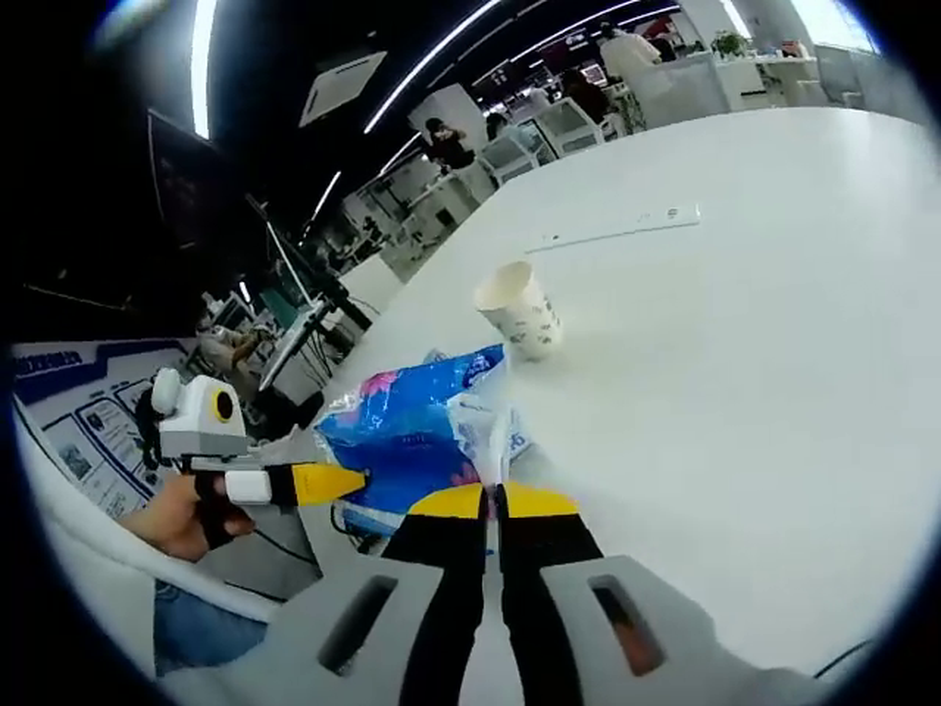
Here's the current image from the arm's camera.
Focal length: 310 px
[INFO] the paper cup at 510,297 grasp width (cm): 5.4
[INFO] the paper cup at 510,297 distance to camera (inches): 11.1
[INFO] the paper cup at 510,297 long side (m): 0.098
